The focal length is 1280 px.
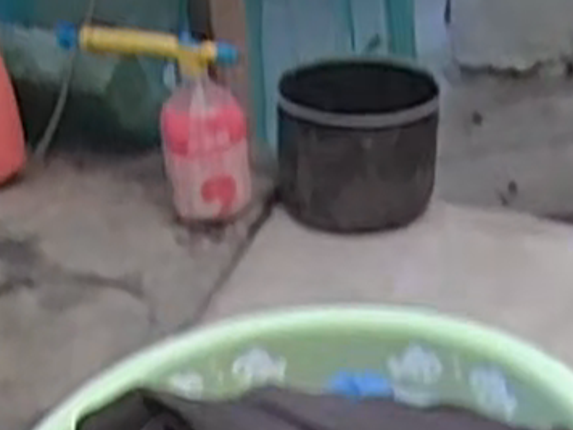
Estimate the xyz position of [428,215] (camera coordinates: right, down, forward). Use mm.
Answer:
(166, 0, 1495)

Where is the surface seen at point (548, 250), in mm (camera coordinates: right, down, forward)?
(290, 39, 1431)

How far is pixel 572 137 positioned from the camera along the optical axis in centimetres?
203.5

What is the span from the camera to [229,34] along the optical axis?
5.564 feet

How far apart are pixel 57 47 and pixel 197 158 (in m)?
0.202

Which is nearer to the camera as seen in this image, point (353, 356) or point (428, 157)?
point (353, 356)

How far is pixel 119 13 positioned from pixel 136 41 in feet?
2.382

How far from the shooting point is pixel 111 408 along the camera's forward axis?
71.3 centimetres

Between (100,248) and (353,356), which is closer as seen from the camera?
(353,356)

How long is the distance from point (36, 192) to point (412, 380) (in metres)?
0.754

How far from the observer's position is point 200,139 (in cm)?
135.7

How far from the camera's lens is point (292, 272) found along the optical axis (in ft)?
4.425

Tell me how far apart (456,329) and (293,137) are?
62.1cm

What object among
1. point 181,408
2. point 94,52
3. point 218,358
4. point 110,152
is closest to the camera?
point 181,408

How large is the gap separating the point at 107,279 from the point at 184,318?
4.64 inches

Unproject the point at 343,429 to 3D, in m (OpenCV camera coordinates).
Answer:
(0.030, 0.115, 0.688)

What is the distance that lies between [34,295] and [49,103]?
0.281 metres

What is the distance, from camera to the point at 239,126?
1393 millimetres

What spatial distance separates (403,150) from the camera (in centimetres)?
141.8

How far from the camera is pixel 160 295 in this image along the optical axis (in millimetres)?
1325

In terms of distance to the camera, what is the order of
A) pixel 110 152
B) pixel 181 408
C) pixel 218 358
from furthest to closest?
1. pixel 110 152
2. pixel 218 358
3. pixel 181 408

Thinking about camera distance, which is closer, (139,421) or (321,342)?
(139,421)

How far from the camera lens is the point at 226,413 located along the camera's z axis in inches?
26.88
